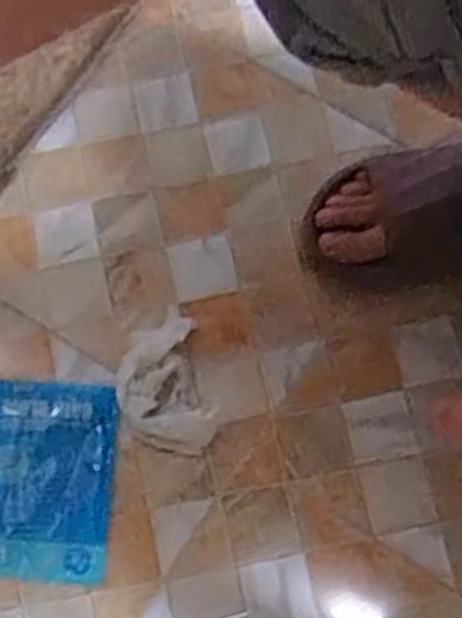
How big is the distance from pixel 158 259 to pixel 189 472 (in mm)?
178

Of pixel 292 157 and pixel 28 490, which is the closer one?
pixel 28 490

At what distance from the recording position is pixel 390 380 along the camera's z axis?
68.8 cm

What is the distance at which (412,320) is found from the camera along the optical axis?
692 millimetres

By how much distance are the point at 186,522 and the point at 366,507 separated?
13.8cm

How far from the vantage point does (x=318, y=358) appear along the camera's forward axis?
685 mm

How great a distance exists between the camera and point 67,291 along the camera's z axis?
2.287 ft

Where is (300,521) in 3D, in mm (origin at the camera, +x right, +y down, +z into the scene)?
(53, 160, 646)

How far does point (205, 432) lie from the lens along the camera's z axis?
652 mm

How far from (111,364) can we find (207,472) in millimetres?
116

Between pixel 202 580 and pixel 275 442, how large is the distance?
11.8 cm

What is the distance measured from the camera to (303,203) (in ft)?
2.39

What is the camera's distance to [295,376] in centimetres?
68.0

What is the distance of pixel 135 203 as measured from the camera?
72.5 cm

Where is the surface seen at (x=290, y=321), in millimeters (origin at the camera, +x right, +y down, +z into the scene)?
(47, 10, 694)

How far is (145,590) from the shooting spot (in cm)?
61.9

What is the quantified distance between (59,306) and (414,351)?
0.934 ft

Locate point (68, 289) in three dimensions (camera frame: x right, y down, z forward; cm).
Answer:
(-13.2, -1.6, 69.8)

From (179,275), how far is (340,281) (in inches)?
5.07

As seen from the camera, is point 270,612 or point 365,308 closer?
point 270,612
